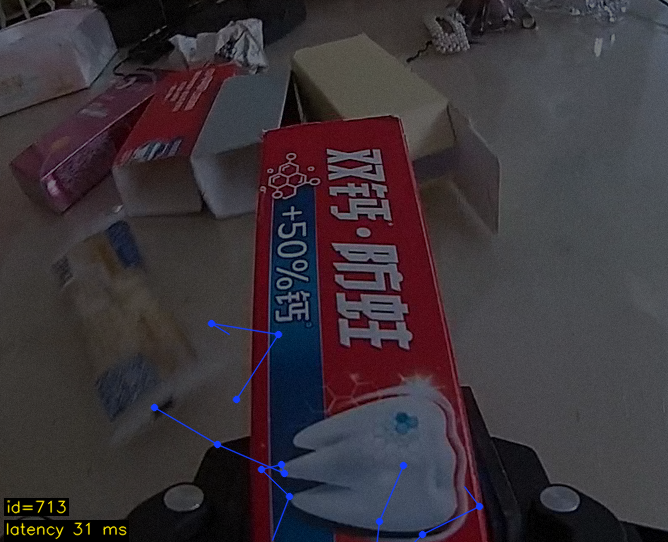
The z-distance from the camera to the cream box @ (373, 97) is 221 mm.
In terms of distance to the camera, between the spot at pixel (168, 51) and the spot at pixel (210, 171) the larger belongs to the spot at pixel (168, 51).
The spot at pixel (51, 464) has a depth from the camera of 170 mm.
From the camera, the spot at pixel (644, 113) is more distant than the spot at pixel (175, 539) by 201 mm.
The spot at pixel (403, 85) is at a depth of 226 mm.
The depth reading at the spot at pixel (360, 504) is 74 mm.
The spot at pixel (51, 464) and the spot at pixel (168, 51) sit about 382 mm from each other.
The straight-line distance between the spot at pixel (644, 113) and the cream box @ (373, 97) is 181 mm.
